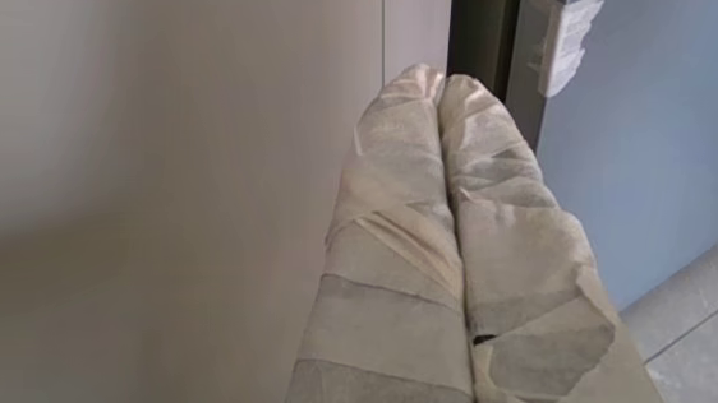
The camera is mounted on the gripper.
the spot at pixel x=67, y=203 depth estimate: 549mm
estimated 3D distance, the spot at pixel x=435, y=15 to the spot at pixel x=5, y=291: 375mm
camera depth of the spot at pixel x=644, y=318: 1201mm
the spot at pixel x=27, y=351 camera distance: 624mm
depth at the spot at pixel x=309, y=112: 637mm
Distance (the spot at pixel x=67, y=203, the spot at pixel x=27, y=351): 144mm
